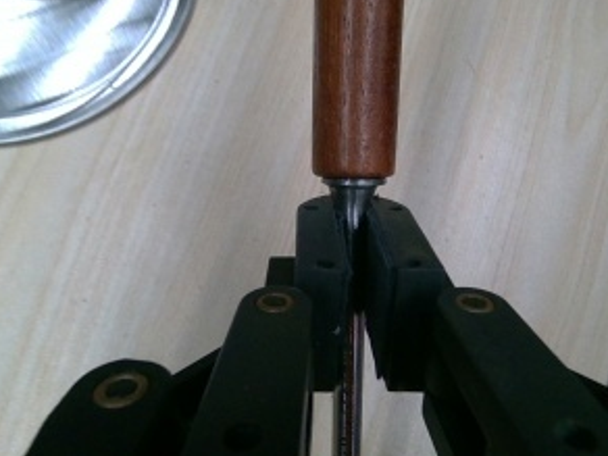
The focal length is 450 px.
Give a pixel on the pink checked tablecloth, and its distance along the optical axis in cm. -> I don't see a pink checked tablecloth.
Give a pixel on a brown handle, and its distance along the optical axis in cm. -> (357, 80), 8.9cm
